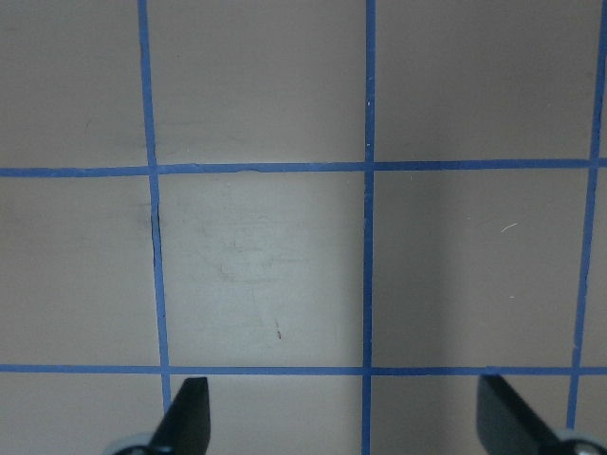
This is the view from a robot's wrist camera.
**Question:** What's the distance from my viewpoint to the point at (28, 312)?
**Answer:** 0.519 meters from the camera.

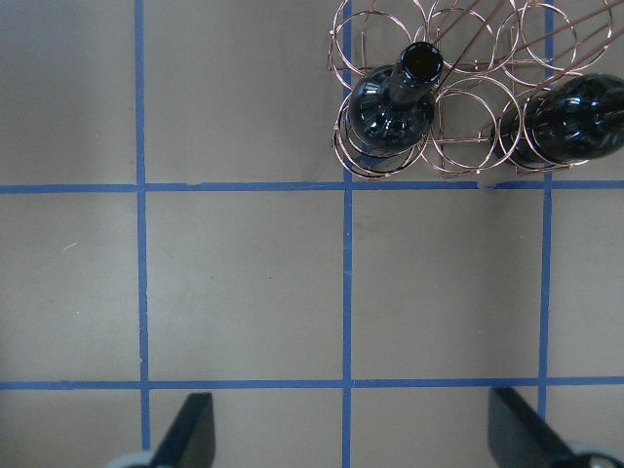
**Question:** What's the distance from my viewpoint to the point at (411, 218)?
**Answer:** 0.537 meters from the camera.

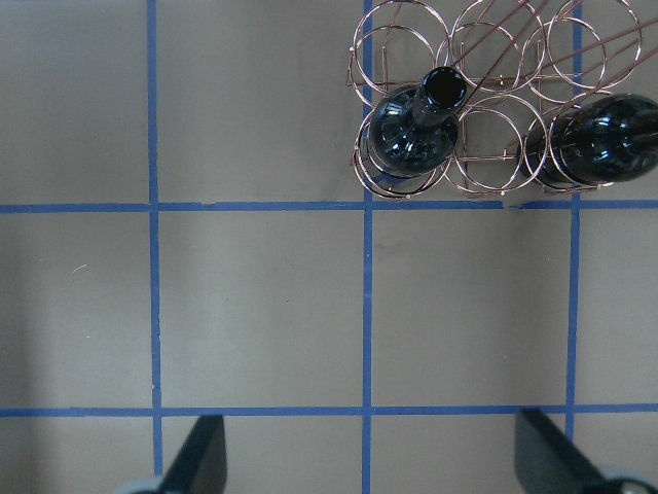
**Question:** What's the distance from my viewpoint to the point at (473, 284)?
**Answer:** 0.549 meters from the camera.

